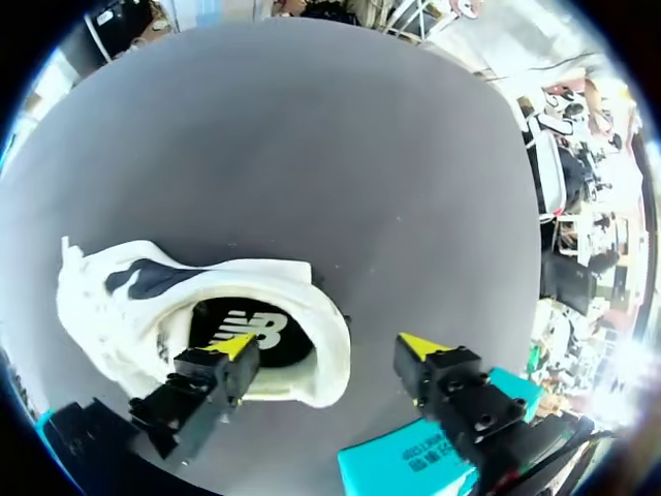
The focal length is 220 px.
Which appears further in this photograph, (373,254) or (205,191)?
(373,254)

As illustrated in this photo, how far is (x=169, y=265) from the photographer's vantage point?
15.8 cm

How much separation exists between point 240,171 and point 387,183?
5.93 inches

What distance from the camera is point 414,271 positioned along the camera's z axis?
0.770 ft

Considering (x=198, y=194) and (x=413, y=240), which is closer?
(x=198, y=194)

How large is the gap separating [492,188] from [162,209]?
0.452 meters

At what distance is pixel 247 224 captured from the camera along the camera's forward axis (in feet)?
0.603

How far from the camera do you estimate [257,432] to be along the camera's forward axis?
0.190m

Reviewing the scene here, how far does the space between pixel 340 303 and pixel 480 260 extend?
0.229 m

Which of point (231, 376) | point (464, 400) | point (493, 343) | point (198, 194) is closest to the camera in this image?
point (464, 400)

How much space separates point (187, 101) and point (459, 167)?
0.354 meters

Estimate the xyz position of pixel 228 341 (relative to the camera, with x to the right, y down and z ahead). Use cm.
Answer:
(-4.5, 4.0, 8.6)

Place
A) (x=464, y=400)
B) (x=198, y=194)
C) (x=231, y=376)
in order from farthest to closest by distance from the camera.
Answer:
1. (x=198, y=194)
2. (x=231, y=376)
3. (x=464, y=400)

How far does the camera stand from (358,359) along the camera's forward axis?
22.0 cm

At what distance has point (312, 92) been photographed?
19.3 centimetres

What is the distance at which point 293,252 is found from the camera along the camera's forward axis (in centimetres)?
19.7

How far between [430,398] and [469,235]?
0.879ft

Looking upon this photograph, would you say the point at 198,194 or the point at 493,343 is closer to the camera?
the point at 198,194

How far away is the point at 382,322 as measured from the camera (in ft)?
0.741

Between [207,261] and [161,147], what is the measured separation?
131mm

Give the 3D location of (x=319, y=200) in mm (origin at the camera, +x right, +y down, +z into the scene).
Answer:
(-8, -49, 201)

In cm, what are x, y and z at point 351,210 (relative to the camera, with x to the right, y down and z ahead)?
(2.3, -4.2, 21.0)

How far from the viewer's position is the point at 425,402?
65mm
